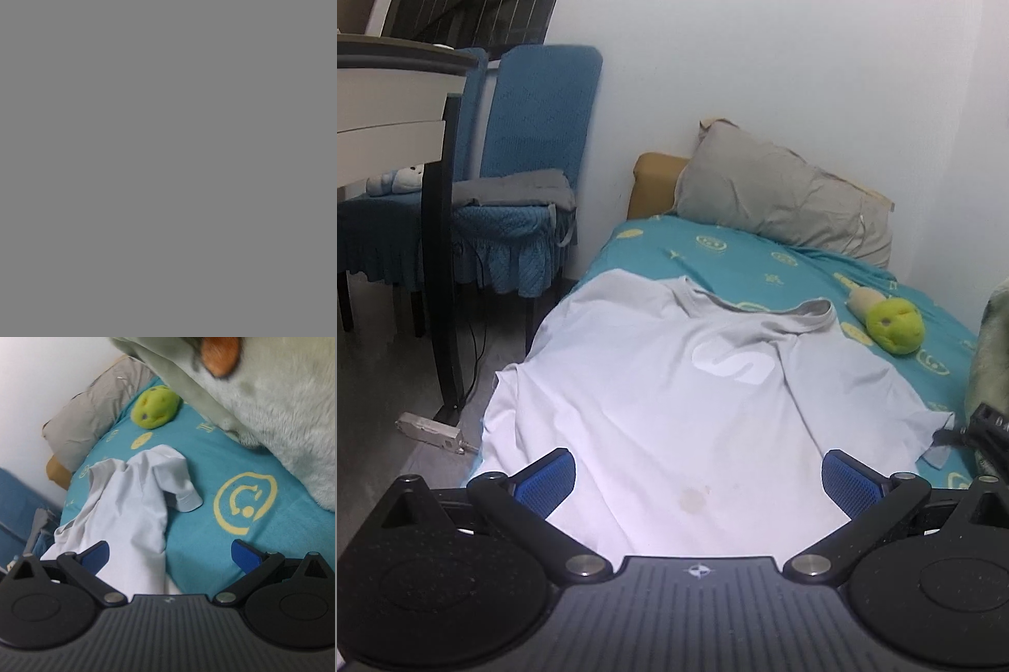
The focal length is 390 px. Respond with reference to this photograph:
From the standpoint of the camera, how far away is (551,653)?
36 mm

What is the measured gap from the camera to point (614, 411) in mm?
333

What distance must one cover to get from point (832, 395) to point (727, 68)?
113.9 cm

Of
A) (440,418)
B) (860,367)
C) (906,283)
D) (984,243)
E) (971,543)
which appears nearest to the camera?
(971,543)

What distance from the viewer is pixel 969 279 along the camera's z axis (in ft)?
3.345

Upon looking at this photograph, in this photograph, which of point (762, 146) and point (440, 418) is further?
point (762, 146)

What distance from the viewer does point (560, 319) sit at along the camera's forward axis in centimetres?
48.4

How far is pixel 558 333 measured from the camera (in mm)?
450

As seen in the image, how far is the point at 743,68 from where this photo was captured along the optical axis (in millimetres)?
1032

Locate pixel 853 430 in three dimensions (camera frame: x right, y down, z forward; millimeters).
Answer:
(188, 97, 361)

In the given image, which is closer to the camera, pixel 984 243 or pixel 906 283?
pixel 984 243

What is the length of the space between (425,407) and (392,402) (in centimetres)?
10.7

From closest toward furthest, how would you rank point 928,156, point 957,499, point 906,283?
point 957,499 → point 928,156 → point 906,283

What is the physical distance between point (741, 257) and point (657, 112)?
25.26 inches

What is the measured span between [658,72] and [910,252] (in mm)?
1146

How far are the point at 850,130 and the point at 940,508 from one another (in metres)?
1.391

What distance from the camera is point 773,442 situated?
1.123ft

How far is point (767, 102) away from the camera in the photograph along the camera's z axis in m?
1.080

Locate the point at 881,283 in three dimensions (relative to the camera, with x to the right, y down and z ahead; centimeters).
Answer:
(61.4, -16.4, 101.5)

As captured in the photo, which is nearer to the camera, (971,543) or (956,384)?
(971,543)

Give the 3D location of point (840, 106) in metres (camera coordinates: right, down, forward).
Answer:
(0.552, -0.803, 1.064)

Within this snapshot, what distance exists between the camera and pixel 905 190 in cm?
117.9

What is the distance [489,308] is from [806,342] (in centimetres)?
106.4
